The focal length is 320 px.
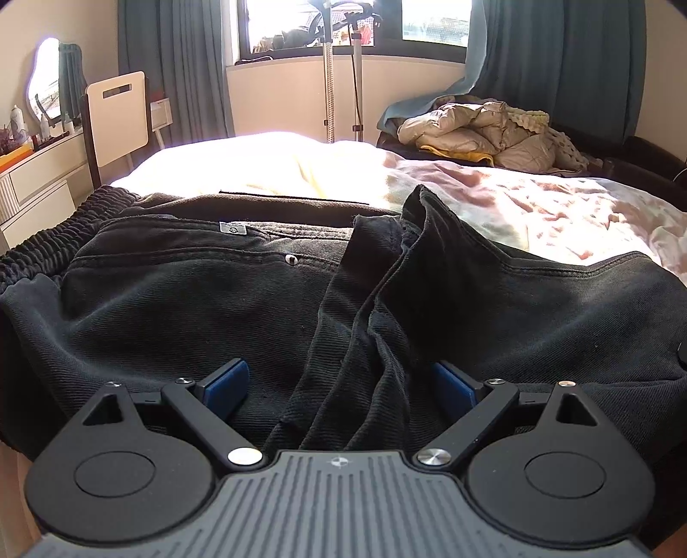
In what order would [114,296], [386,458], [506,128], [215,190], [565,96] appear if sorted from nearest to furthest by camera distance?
[386,458]
[114,296]
[215,190]
[506,128]
[565,96]

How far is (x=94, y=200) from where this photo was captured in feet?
0.74

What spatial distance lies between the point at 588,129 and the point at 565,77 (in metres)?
0.34

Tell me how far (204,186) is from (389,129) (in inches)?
43.05

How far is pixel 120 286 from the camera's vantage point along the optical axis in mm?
161

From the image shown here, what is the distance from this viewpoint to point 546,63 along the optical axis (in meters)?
1.08

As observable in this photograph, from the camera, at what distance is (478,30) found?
3.406 ft

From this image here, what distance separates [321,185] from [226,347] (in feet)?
0.87

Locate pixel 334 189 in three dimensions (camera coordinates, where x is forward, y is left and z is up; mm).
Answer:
(365, 5, 113)

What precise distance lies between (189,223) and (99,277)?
7.2 centimetres

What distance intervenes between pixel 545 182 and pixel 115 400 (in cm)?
63.8

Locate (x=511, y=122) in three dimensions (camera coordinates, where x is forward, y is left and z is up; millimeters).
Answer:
(995, -669, 633)

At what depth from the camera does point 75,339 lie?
136 millimetres

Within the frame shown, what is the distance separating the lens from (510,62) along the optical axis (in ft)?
3.70

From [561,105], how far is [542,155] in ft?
2.27

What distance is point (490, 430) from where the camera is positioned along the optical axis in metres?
0.07

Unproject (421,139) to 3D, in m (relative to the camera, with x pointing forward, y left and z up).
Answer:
(1.084, -0.310, 0.547)

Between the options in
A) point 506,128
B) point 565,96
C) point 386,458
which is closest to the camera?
point 386,458

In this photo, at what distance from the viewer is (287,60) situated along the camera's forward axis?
1328 mm

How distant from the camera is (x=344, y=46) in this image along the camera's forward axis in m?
1.26

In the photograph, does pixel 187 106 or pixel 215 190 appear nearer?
pixel 215 190

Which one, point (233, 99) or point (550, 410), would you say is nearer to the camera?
point (550, 410)

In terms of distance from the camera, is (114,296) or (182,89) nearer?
(114,296)
